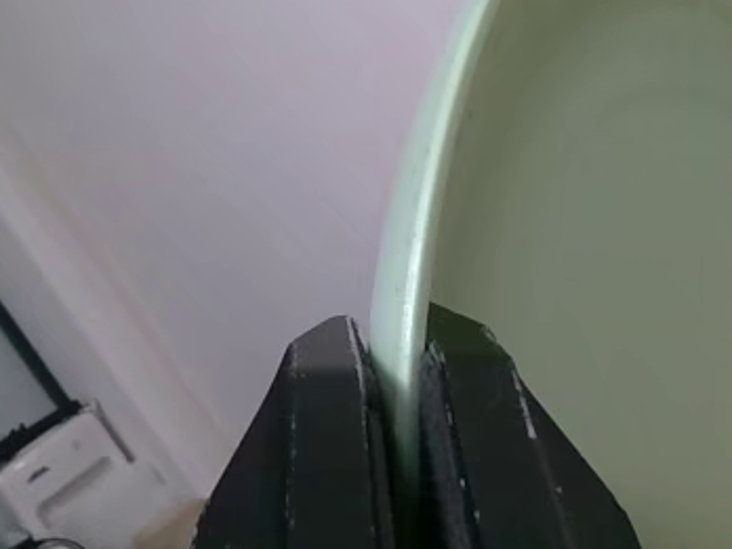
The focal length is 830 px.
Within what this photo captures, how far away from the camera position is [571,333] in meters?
0.13

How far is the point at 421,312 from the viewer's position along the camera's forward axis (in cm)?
8.0

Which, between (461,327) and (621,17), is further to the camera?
(621,17)

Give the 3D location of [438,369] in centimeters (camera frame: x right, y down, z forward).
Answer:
(0.7, 0.9, 7.6)

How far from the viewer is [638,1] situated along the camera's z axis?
0.456ft

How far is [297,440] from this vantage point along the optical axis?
6.8 centimetres

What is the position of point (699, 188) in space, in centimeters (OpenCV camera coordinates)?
(5.9, -1.5, 15.2)

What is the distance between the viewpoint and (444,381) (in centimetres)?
7.5

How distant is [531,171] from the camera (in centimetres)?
12.5

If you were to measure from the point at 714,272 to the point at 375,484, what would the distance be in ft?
0.35

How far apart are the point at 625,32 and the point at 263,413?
98 millimetres

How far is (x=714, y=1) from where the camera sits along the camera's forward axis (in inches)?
5.96

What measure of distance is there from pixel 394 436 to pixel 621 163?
80mm

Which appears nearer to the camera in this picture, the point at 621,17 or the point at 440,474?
the point at 440,474

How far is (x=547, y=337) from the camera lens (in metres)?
0.12

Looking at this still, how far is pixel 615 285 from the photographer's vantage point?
0.14m

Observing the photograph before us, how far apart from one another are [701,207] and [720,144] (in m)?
0.01

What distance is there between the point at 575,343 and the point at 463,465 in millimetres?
65

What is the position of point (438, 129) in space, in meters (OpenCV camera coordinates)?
(0.007, -0.015, 0.085)
